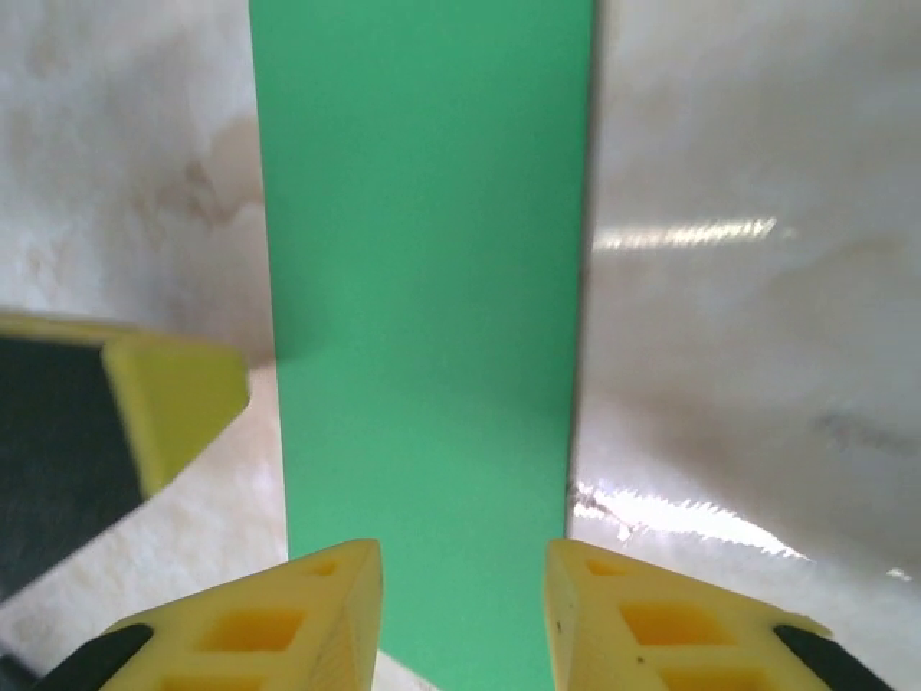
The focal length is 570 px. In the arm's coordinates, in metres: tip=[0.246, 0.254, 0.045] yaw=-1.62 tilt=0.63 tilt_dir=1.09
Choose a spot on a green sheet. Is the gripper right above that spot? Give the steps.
Green sheet: at (423, 121)
Spot straight below the gripper: (560, 482)
Gap right in the image ≈ -0.034 m
Gap up in the image ≈ 0.078 m
Image right, in the arm's axes = (cos(yaw), sin(yaw)) = (cos(-1.62), sin(-1.62)) = (-0.049, -0.999)
Image up, in the arm's axes = (-sin(yaw), cos(yaw)) = (0.999, -0.049)
Move = gap right × image right + gap up × image up = -0.034 × (-0.049, -0.999) + 0.078 × (0.999, -0.049) = (0.080, 0.030) m
New position = tip + move = (0.246, 0.254) + (0.080, 0.030) = (0.326, 0.284) m
Length of the move = √(0.080² + 0.030²) = 0.085 m
Lined up (within 0.02 m)? 0.085 ≥ 0.02, so no
